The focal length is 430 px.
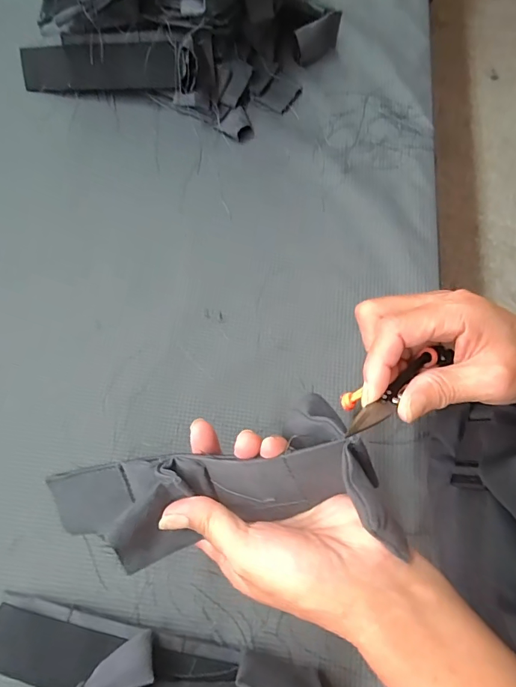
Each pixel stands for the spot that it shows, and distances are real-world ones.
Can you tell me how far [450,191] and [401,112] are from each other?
1.063 m

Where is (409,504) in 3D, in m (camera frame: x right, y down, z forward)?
(0.116, 0.124, 0.332)

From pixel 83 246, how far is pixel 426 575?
484 mm

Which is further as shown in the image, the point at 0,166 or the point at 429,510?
the point at 0,166

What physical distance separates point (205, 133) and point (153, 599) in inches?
16.41

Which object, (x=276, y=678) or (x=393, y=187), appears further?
(x=393, y=187)

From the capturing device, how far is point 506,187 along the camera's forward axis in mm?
1373

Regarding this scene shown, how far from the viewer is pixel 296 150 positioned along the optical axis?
1.419ft

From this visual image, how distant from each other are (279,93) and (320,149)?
83 millimetres

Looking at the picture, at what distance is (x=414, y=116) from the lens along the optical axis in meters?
0.444

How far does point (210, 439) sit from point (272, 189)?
26.8cm

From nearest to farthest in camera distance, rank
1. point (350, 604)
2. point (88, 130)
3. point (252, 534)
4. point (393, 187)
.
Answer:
point (350, 604), point (252, 534), point (393, 187), point (88, 130)

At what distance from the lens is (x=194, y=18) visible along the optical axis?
1.249ft

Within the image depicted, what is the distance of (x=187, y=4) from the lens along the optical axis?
36.8 centimetres

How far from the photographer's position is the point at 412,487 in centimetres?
33.4

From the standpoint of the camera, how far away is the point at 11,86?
1.508ft

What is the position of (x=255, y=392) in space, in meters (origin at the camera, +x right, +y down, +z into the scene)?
(-0.002, 0.040, 0.355)

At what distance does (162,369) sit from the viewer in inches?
14.01

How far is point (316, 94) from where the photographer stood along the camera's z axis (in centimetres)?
45.5

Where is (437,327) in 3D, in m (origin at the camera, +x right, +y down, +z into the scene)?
(0.090, -0.008, 0.216)

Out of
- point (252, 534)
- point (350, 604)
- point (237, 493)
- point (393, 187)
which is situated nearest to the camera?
point (350, 604)

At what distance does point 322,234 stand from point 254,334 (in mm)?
115
